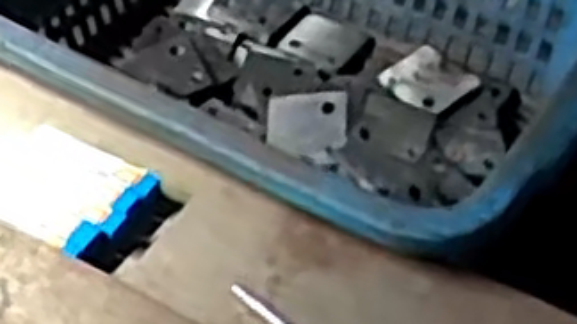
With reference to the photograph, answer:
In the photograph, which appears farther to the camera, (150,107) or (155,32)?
(155,32)

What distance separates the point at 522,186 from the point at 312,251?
9.6 centimetres

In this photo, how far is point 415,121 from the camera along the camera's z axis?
67.0 centimetres

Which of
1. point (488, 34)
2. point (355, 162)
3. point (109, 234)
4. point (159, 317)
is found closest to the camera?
point (159, 317)

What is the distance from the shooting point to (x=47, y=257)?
48.3 centimetres

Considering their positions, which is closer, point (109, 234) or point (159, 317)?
point (159, 317)

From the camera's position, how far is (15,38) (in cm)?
58.1

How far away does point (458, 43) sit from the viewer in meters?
0.722

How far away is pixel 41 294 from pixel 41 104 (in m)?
0.148

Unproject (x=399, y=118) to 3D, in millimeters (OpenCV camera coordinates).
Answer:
(62, -24, 672)

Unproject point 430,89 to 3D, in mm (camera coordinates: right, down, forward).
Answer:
(82, -42, 705)

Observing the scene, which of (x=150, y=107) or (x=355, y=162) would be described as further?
(x=355, y=162)

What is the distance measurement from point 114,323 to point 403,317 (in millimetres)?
122

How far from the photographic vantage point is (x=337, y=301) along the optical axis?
1.656 feet

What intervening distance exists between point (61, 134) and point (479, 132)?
0.836 feet

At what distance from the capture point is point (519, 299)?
0.507 m

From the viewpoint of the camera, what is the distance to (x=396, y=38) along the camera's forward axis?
2.424 feet

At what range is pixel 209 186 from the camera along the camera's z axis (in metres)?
0.547

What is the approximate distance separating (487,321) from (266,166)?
0.115 meters

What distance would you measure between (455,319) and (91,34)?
34.0 cm

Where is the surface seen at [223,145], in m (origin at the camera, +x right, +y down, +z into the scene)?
(-0.029, -0.008, 0.532)

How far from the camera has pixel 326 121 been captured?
26.32 inches

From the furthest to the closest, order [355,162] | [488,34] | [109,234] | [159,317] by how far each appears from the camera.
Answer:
[488,34]
[355,162]
[109,234]
[159,317]
